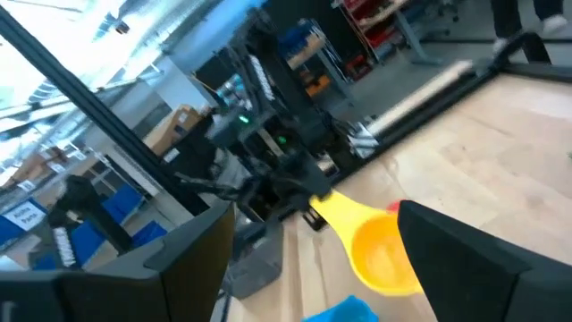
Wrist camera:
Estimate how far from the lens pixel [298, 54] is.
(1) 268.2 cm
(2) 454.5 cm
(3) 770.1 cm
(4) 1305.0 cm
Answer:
1
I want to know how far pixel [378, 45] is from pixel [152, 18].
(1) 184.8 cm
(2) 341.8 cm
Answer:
2
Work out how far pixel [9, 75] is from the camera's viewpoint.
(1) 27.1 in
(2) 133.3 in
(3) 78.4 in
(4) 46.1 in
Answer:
2
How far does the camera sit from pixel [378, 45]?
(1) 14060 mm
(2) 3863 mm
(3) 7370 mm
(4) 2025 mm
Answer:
2
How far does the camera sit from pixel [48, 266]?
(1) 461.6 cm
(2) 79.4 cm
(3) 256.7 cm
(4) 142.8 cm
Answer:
3
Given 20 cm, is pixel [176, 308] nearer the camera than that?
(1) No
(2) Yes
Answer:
2
